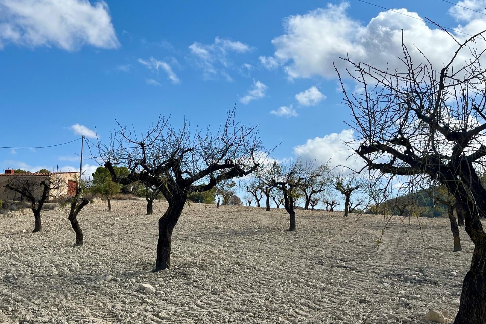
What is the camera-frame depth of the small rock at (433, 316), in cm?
586.3
